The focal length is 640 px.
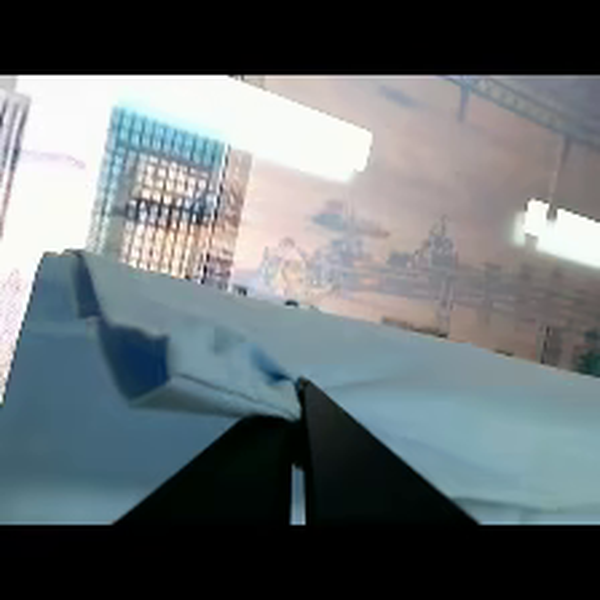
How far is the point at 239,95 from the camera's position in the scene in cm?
33.2

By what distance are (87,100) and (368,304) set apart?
189 millimetres

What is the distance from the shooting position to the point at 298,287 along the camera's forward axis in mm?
360

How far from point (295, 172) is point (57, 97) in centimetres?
12.7

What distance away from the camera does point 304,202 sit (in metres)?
0.357

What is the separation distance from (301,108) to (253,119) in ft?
0.097

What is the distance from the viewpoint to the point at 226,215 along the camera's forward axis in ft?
1.105

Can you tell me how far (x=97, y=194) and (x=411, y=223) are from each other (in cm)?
18.7

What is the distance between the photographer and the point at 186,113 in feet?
1.054

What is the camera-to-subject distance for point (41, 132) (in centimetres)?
29.3

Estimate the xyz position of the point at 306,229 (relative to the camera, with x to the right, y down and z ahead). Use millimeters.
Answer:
(15, -45, 359)

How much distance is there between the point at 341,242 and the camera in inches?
14.59

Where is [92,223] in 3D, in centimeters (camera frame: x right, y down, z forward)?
(-8.9, -4.1, 30.6)

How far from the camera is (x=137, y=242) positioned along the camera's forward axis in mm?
317

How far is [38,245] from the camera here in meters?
0.297

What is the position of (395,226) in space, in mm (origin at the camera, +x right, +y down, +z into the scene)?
(69, -51, 387)

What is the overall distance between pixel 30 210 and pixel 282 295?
0.136 metres

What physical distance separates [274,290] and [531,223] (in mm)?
200
